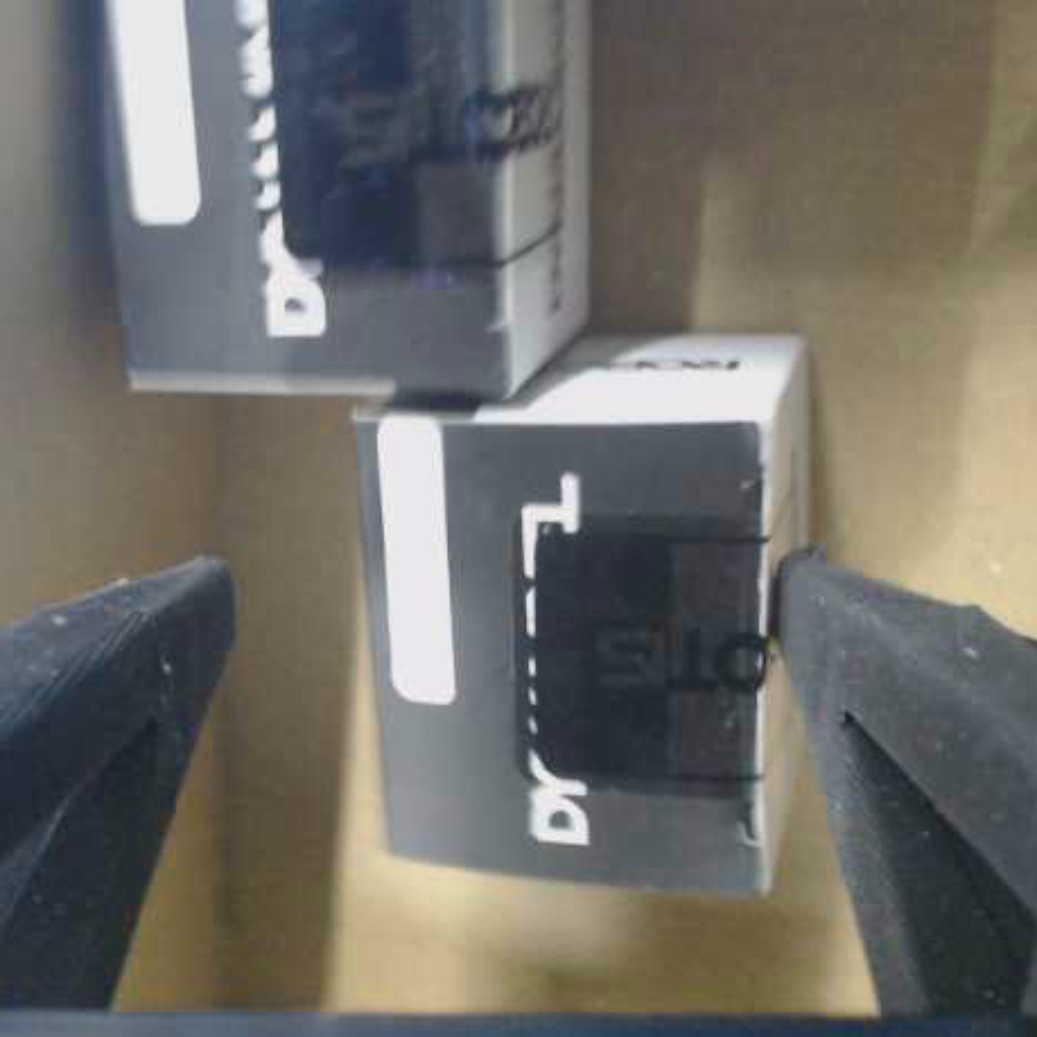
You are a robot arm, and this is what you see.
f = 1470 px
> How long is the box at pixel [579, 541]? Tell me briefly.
End to end, the box at pixel [579, 541] spans about 0.070 metres.
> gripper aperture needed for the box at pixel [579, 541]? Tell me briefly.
The real-world width of the box at pixel [579, 541] is close to 0.047 metres.
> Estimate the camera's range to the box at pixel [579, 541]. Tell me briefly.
The estimated depth of the box at pixel [579, 541] from the camera is 0.166 metres.
